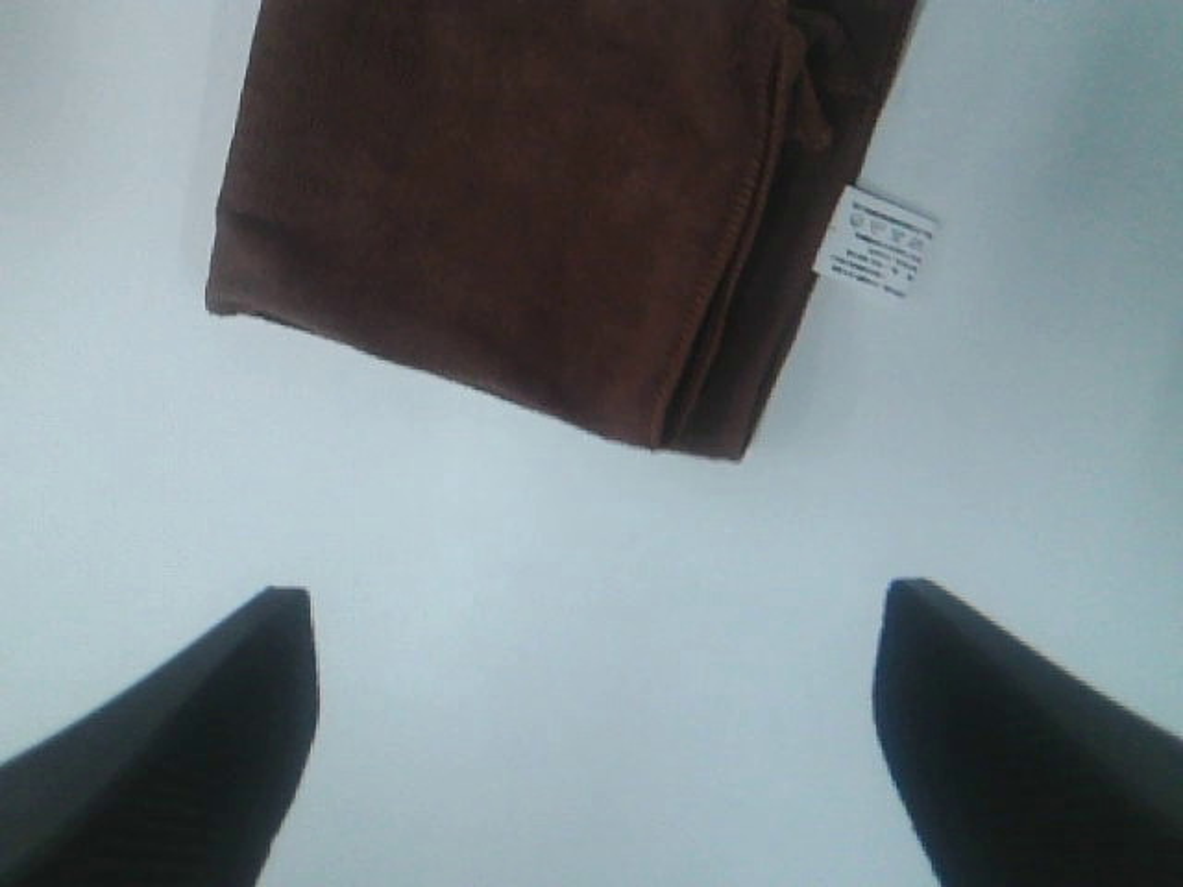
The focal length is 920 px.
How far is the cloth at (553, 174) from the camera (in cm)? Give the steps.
Physical size ~ 17.0 cm
Opposite edges: (241, 106), (822, 233)
Size in pixels = sqrt((822 - 241)**2 + (233 - 106)**2) = 595 px
Depth = focal length * physical size / size in pixels = 920 * 17.0 / 595 = 26.3 cm
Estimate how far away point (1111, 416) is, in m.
0.26
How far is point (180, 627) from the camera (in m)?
0.32
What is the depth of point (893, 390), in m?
0.27
